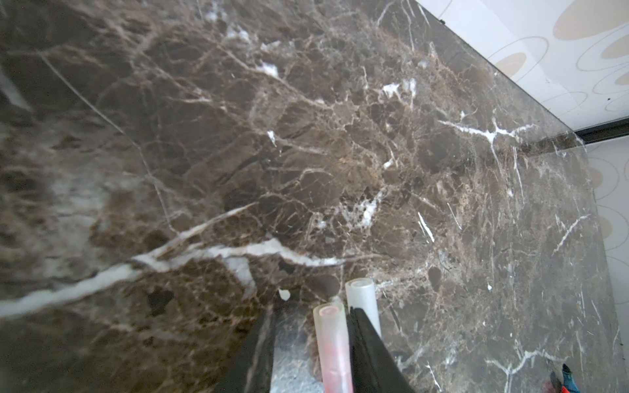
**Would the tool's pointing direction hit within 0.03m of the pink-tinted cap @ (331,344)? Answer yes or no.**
Yes

